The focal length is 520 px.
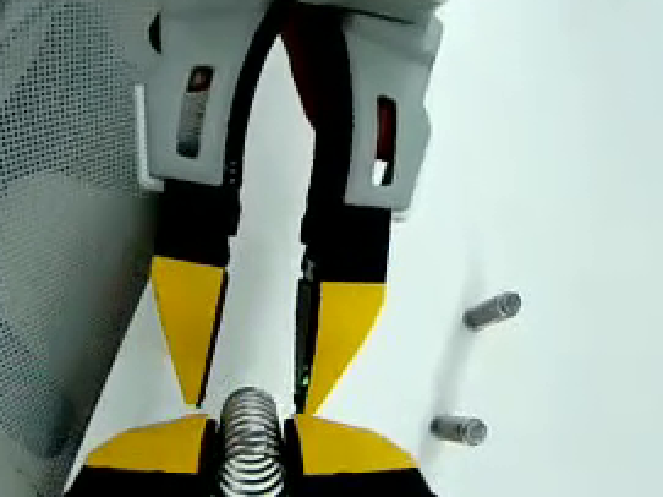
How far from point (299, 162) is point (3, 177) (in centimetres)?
19.7

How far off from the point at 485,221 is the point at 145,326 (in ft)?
0.793

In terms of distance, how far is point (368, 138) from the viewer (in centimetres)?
15.0

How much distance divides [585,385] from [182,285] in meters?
0.310

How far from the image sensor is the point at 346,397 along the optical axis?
31.4 centimetres

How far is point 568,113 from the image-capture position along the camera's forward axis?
15.65 inches

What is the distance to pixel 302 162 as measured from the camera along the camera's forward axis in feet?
1.166

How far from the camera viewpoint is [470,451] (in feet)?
1.027

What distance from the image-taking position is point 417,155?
155 millimetres

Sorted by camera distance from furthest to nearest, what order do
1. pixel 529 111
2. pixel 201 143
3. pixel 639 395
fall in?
pixel 529 111 → pixel 639 395 → pixel 201 143

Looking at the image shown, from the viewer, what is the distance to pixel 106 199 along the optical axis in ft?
1.043

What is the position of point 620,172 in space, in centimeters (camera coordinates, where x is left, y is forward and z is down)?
(-24.8, 38.7, -5.5)

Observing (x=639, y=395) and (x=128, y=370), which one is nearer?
(x=128, y=370)

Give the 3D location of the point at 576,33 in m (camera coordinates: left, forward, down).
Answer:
(-0.244, 0.428, -0.195)

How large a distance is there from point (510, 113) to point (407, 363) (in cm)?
21.2

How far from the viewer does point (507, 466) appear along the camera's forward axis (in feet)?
1.025

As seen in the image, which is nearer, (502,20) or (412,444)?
(412,444)

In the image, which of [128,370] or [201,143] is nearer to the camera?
[201,143]

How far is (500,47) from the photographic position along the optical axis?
40.9 cm

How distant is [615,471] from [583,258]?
6.47 inches

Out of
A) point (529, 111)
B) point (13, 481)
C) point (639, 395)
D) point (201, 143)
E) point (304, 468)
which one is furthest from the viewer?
point (529, 111)

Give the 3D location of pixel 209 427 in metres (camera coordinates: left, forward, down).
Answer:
(0.026, 0.110, 0.041)

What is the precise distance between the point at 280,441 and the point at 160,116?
92 mm
